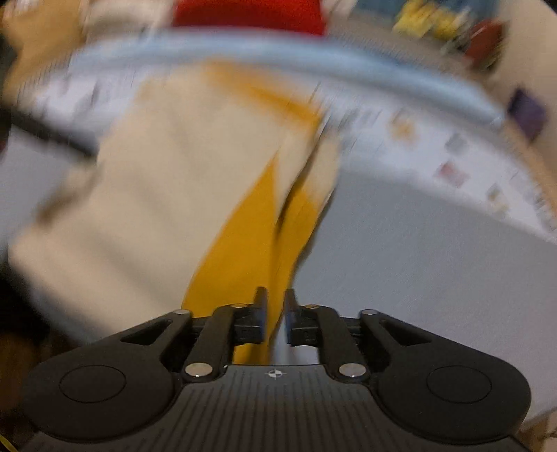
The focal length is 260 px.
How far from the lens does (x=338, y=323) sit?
0.084 metres

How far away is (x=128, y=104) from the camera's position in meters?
0.473

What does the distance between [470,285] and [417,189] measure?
0.180 metres

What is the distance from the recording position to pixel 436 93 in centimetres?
67.1

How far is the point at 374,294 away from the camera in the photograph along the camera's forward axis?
26.8cm

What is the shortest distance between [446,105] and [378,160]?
58.0 centimetres

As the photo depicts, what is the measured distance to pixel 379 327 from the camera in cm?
7.7

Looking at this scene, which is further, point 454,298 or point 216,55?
point 216,55

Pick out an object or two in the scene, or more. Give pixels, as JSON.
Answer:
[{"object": "yellow hem", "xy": [251, 264]}]

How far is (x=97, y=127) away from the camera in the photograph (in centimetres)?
41.8

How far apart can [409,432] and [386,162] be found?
445mm

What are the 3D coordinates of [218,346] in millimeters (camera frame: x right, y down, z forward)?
(-17, 32, 68)

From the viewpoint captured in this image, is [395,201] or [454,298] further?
[395,201]

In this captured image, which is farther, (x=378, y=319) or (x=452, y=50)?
(x=452, y=50)

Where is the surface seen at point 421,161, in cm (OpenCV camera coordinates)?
(27.9, -14.0, 43.4)

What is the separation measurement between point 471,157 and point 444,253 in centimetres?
37.7

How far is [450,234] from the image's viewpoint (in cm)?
33.3

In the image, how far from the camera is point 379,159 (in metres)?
0.417
